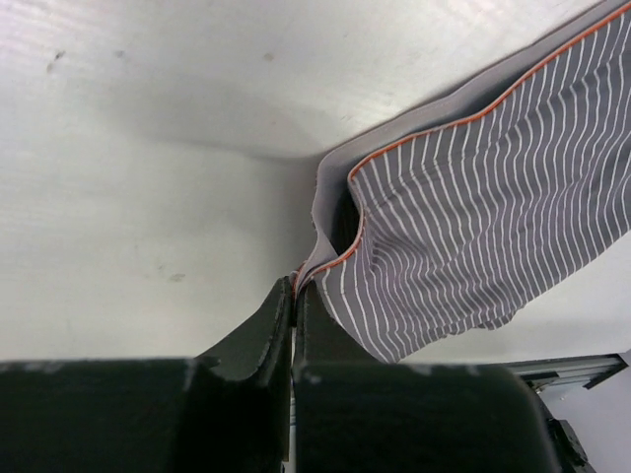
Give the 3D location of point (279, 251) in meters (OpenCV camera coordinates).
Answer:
(-0.020, 0.006, 0.229)

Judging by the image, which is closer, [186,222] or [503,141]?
[186,222]

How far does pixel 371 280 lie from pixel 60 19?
0.20 m

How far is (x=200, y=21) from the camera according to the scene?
5.21 inches

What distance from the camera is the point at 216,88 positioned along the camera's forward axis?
150 millimetres

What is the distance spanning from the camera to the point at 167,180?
0.17 meters

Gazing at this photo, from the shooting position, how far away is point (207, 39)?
137mm

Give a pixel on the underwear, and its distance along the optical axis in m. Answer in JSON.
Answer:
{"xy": [473, 198], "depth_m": 0.235}

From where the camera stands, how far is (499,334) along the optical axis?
17.30 inches

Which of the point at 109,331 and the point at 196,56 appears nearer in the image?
the point at 196,56

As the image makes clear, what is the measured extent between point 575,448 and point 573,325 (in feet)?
0.60

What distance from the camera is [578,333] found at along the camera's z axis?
1.729ft

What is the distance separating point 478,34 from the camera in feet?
0.55

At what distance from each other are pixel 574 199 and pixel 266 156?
224mm

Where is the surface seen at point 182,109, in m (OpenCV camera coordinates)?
(-0.052, -0.052, 0.152)

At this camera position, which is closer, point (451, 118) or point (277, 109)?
point (277, 109)

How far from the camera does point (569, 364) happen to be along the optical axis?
25.05 inches

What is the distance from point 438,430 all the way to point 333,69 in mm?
155
